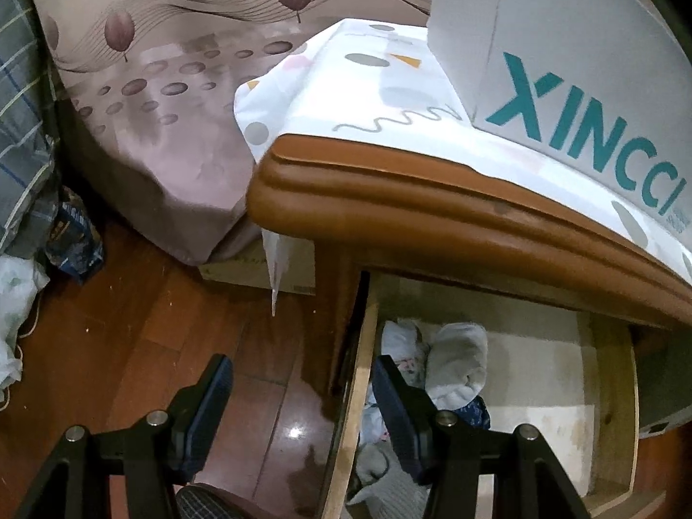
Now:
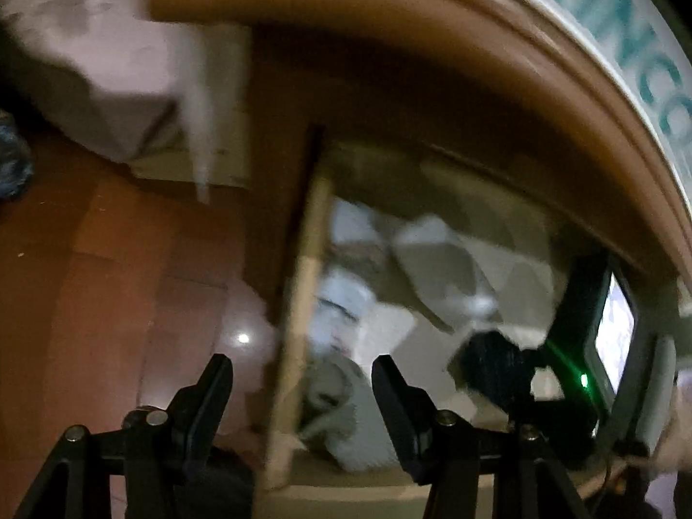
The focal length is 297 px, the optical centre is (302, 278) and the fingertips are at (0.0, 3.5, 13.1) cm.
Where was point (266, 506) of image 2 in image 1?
out of view
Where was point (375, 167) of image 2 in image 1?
[419, 285]
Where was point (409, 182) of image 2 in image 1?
[449, 294]
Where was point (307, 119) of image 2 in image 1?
[360, 269]
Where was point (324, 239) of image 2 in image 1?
[371, 354]
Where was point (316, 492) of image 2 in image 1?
out of view
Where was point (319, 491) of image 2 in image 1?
out of view
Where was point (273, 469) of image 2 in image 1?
out of view
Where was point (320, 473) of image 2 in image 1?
out of view
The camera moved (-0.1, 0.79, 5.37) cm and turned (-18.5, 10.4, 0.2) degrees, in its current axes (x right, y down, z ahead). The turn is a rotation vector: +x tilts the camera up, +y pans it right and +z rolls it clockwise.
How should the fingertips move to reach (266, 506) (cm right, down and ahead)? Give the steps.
Same point in image 1: out of view, so can't triangulate
Depth ≈ 13.7 cm
Right of the camera ≈ -2.1 cm
Down from the camera ≈ 13.5 cm
Offset = (right, down, depth) − fingertips = (-2.1, 13.5, 13.7) − (0.0, 3.5, 13.1) = (-2.1, 10.0, 0.6) cm
Between the fingers? no
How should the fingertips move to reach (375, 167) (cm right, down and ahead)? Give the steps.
Same point in image 1: (419, 285)
Lens distortion: too large to triangulate
Depth ≈ 26.9 cm
Right of the camera ≈ 7.1 cm
Down from the camera ≈ -10.8 cm
Offset = (right, down, depth) − fingertips = (7.1, -10.8, 26.9) − (0.0, 3.5, 13.1) = (7.1, -14.3, 13.8) cm
Between the fingers? no
